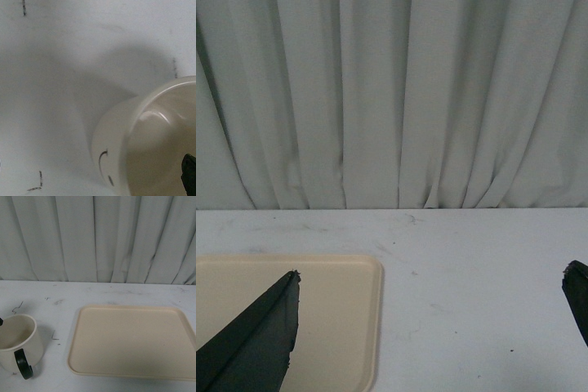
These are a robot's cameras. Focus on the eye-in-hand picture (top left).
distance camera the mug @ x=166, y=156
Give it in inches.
8.3 inches.

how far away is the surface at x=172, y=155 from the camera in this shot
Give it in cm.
21.1 centimetres.

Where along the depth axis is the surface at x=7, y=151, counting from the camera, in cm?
17.7 centimetres.

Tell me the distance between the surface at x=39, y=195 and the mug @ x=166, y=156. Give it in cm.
11.8 centimetres.

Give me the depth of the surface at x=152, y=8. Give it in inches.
8.8 inches.

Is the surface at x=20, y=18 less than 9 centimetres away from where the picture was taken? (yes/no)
No.

